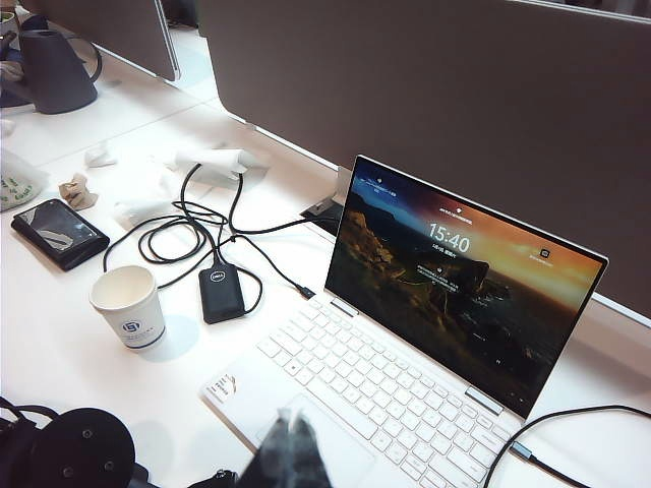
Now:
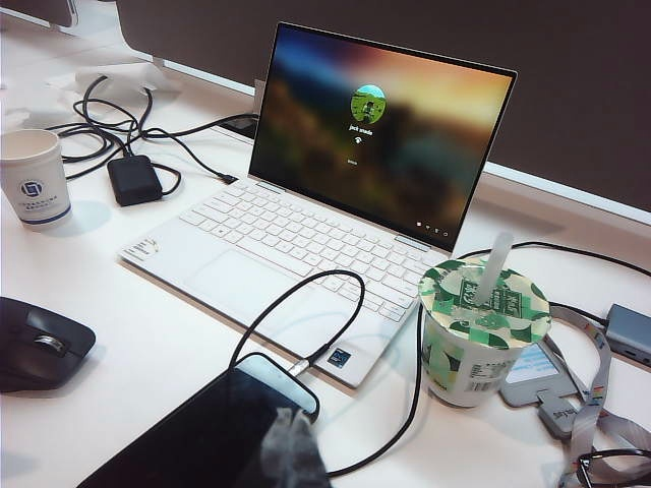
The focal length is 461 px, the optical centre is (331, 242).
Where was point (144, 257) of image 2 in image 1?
[224, 398]
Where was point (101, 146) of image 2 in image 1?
[195, 244]
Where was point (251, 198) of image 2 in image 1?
[325, 323]
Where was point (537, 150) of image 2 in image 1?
[639, 287]
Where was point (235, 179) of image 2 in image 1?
[312, 294]
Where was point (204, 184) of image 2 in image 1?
[284, 296]
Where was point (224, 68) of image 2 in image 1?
[310, 144]
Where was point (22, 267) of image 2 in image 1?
[122, 400]
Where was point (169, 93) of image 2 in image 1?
[259, 169]
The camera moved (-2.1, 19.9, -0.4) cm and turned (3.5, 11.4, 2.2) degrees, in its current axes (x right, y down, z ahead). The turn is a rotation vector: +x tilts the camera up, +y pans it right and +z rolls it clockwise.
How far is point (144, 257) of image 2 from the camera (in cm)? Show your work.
Match in image 1: (224, 398)
Lens distortion: small
Without the rotation = (224, 398) rotated by (-3.5, -11.4, -2.2) degrees = (125, 449)
Disparity in y = 449 - 257 = 192 px
Pixels from centre = 449 - 242 = 207 px
Depth = (focal length * move down - pixels from centre * move ahead) / disparity = (461 * 19.9 - 207 * (-0.4)) / 192 = (9173.9 - (-82.8)) / 192 = 9256.7 / 192 = 48.2 cm
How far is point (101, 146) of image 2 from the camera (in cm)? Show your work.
Match in image 1: (195, 244)
Lens distortion: small
Without the rotation = (195, 244) rotated by (-3.5, -11.4, -2.2) degrees = (88, 281)
Disparity in y = 281 - 146 = 135 px
Pixels from centre = 281 - 242 = 39 px
Depth = (focal length * move down - pixels from centre * move ahead) / disparity = (461 * 19.9 - 39 * (-0.4)) / 135 = (9173.9 - (-15.6)) / 135 = 9189.5 / 135 = 68.1 cm
